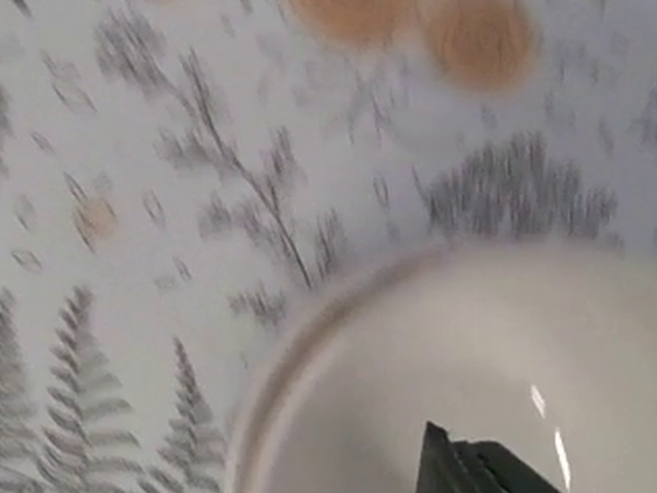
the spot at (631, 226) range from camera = 276 mm
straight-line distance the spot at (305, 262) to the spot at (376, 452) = 58 mm
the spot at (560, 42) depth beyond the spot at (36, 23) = 48 mm
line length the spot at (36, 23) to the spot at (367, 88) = 90 mm
